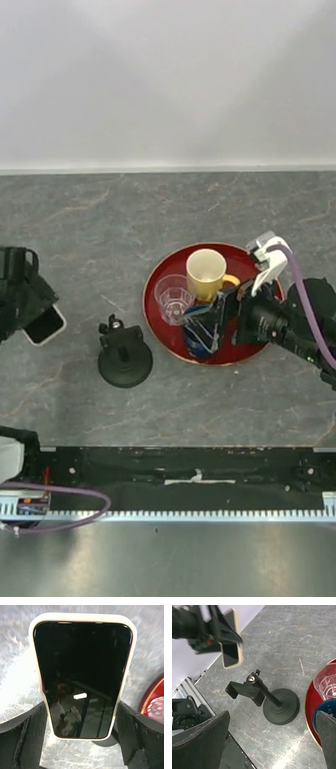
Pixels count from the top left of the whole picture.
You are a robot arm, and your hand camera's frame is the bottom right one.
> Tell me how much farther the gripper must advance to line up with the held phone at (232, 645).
10.6 inches
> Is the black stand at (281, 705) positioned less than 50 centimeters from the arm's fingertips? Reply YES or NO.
YES
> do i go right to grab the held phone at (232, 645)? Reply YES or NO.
NO
